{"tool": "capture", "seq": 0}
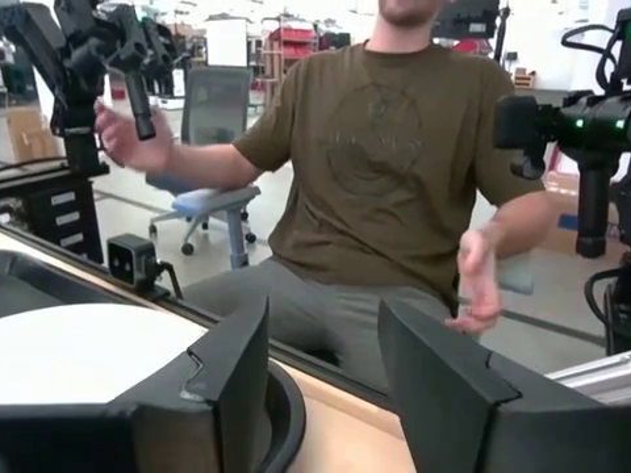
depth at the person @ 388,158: 68 centimeters.
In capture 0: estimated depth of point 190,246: 230 centimeters.
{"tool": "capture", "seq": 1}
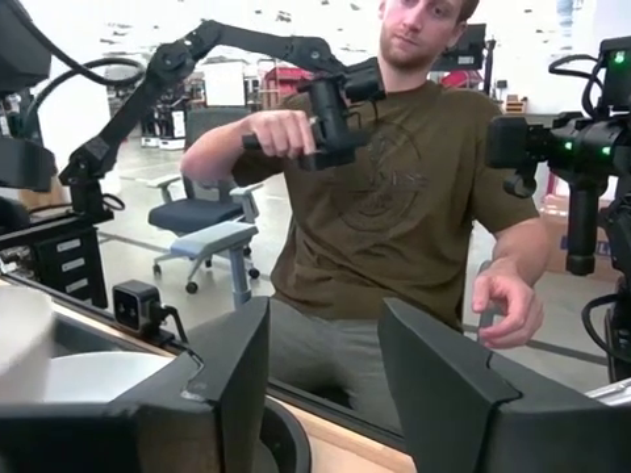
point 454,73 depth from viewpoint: 262 centimeters.
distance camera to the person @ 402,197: 69 centimeters.
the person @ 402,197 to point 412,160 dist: 6 centimeters.
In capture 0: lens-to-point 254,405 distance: 8 centimeters.
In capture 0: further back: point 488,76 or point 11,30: Point 11,30.
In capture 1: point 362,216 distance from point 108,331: 42 centimeters.
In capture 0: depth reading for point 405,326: 9 centimeters.
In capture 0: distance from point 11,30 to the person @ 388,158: 74 centimeters.
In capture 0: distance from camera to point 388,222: 70 centimeters.
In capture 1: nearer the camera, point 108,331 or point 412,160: Point 108,331.
